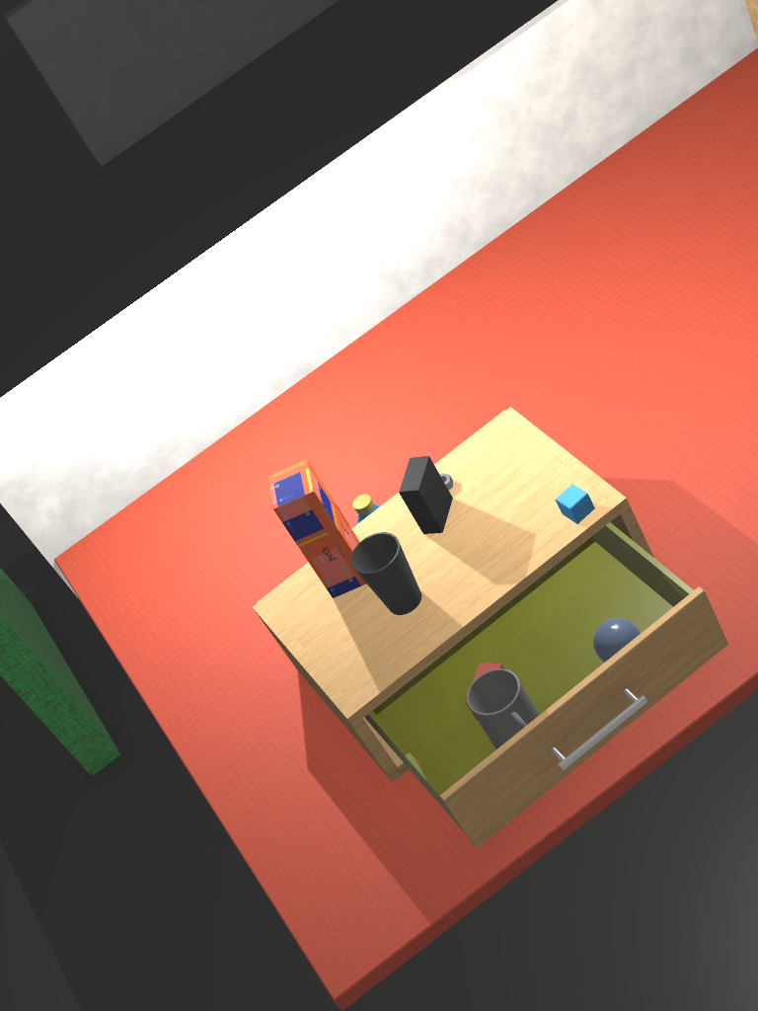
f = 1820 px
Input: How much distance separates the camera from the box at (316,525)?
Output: roughly 2.53 meters
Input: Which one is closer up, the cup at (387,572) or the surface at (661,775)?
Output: the cup at (387,572)
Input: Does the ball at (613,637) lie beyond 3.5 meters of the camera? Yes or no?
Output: no
